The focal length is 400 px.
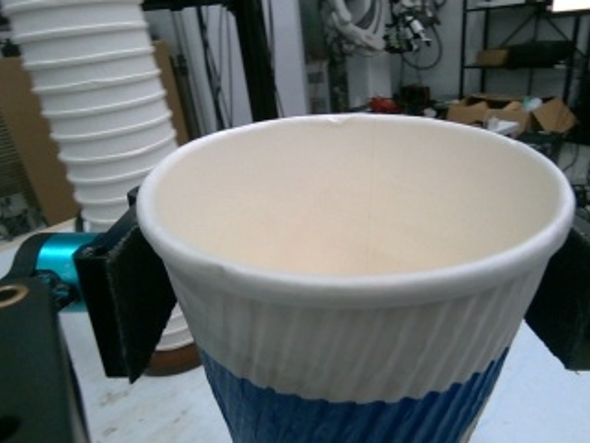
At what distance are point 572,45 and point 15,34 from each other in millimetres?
3116

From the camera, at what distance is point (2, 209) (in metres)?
2.023

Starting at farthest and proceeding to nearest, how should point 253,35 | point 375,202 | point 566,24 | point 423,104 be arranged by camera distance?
point 423,104, point 566,24, point 253,35, point 375,202

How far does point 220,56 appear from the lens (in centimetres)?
142.3

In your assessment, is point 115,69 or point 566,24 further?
point 566,24

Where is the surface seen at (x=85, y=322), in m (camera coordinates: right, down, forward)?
(-0.203, 0.098, 0.393)

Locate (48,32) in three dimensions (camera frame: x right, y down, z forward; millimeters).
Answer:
(-137, -106, 226)

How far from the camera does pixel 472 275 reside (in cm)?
4.9

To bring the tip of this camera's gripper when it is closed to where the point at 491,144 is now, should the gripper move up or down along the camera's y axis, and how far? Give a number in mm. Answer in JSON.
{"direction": "up", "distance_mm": 24}

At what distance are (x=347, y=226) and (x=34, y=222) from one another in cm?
235.1

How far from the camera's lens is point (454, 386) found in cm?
6.0

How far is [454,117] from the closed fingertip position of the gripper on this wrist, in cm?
271.7

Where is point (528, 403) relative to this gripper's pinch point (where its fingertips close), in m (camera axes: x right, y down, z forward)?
(0.139, 0.111, 0.141)

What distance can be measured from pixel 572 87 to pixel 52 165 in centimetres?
310.2

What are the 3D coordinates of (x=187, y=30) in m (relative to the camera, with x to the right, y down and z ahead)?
(-0.506, -0.899, 1.890)

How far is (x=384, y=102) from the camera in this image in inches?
116.97

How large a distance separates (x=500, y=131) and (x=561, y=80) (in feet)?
5.314

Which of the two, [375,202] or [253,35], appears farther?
[253,35]

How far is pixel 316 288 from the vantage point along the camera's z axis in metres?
0.048

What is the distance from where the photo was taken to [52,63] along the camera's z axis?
0.233m

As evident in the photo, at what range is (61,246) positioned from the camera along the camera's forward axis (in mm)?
81

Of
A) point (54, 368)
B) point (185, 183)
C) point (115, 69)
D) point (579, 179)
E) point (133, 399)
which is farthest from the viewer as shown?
point (579, 179)

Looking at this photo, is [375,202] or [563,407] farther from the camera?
[563,407]

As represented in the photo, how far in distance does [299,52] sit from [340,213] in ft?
7.942

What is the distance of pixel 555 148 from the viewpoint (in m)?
1.624

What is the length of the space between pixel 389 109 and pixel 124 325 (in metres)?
3.059

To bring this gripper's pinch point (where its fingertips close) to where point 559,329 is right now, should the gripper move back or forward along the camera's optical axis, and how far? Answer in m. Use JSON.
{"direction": "back", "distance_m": 0.034}
